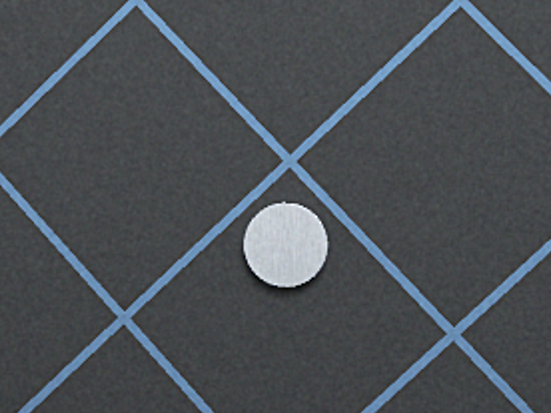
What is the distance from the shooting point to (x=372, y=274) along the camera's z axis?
0.206 metres

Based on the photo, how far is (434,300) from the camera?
205 millimetres

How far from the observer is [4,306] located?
0.214 meters

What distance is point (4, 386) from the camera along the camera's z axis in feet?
0.701

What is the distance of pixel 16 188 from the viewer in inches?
8.41

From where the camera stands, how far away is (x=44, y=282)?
8.38 inches

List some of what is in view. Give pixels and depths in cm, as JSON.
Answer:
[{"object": "coin", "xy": [286, 244], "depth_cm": 20.6}]

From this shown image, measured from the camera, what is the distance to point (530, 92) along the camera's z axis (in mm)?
203
